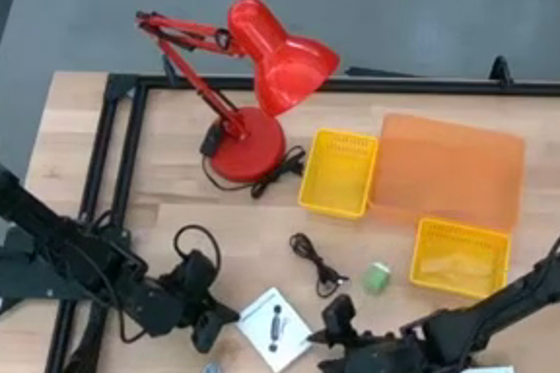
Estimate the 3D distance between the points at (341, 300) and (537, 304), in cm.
29.8
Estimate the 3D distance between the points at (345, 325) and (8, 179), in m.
0.475
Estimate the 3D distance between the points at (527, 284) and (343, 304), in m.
0.283
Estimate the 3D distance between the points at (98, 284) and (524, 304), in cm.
56.4
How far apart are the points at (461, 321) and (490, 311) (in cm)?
4.6
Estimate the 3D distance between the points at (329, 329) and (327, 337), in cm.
2.5
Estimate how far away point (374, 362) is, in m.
0.785
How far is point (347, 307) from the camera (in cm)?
89.8
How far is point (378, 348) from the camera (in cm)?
79.5
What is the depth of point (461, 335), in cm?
78.8
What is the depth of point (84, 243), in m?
0.828
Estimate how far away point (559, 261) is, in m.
0.704
